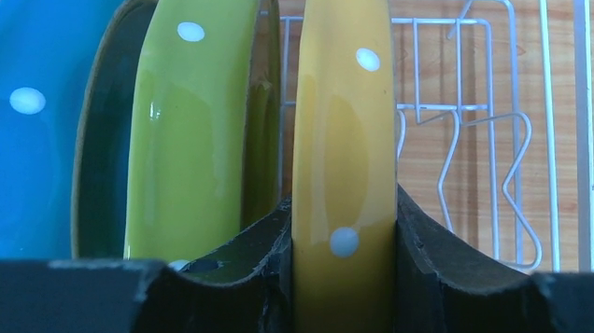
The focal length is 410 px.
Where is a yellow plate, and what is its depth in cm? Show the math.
Pixel: (342, 101)
Endpoints: (293, 154), (394, 154)
Apparent size = 394 - 293 = 101 px
True size ~ 2.5 cm
Depth = focal length * true size / apparent size = 410 * 2.5 / 101 = 10.1 cm
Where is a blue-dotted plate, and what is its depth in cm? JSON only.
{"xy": [15, 129], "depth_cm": 10.5}
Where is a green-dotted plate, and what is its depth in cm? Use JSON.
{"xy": [197, 109], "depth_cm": 10.5}
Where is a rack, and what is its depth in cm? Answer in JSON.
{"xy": [585, 101], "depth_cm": 17.9}
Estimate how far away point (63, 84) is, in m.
0.114
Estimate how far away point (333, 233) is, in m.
0.091
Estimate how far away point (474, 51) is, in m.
0.302
